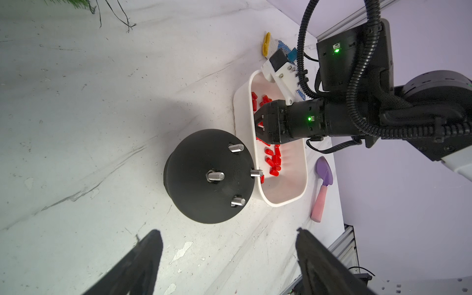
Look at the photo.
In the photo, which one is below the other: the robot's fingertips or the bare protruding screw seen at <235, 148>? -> the robot's fingertips
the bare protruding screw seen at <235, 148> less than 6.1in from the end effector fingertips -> yep
